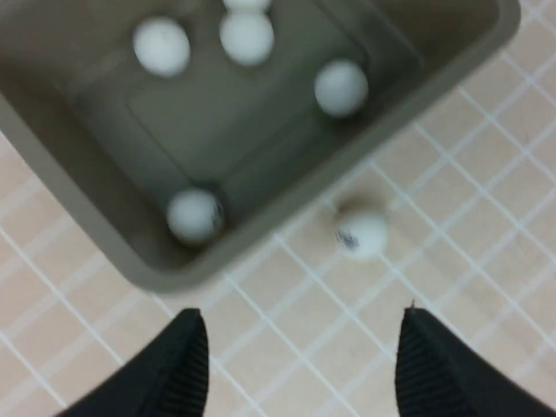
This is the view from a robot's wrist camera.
Can you tell how much farther the camera is from point (29,321) than from point (66,156)? Tell me briefly. Answer: About 2.1 inches further away.
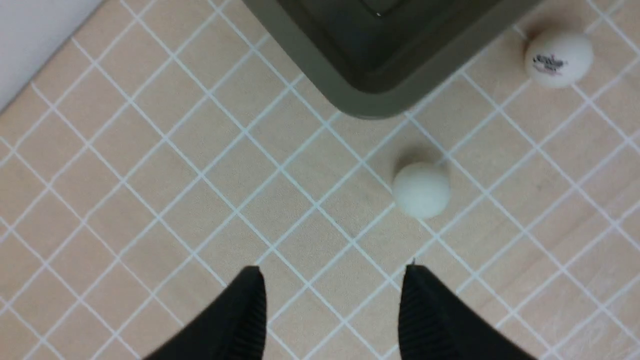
Can you tell how much farther the camera is from point (577,238) than from point (383,107)? Tell me briefly. Answer: About 3.2 inches further away.
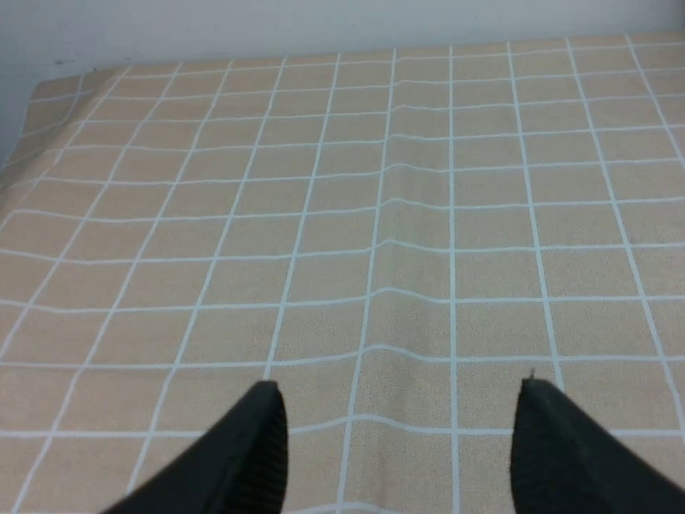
Can you tell how much farther the camera is from point (32,412) than from point (324,455)? Tell me briefly. Answer: About 1.7 inches further away.
